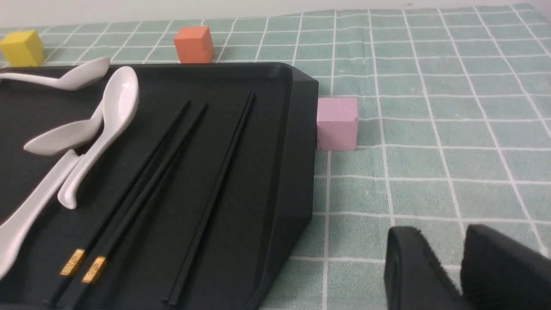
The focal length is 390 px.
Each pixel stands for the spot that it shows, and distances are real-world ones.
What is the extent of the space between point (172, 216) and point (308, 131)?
131 millimetres

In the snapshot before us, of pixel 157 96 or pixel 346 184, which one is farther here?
pixel 157 96

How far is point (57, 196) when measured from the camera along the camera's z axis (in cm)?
32.6

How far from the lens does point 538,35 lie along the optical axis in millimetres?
488

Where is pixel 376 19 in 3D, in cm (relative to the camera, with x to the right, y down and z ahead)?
(14.3, -19.7, 55.4)

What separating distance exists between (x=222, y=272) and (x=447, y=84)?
317mm

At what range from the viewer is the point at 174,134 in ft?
1.24

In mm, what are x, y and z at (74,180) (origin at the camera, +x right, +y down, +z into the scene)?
(-163, 18, 318)

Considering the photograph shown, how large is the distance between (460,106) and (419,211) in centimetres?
15.1

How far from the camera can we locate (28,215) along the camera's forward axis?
300 millimetres

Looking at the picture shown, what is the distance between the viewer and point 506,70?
1.433 ft

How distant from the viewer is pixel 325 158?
1.169 feet

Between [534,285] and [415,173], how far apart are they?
0.25 meters

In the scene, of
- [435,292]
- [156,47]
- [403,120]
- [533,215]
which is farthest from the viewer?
[156,47]

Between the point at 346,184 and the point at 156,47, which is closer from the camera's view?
the point at 346,184

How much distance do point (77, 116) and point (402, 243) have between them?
395 mm

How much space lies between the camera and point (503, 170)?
1.074 ft

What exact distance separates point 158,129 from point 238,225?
14.9 centimetres

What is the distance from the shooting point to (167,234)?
29.3 cm

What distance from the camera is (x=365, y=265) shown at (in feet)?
0.90

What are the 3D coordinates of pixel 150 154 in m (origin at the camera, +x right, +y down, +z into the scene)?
(-0.113, -0.004, 0.356)

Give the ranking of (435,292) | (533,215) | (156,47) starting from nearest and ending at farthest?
(435,292), (533,215), (156,47)

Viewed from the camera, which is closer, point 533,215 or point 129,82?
point 533,215
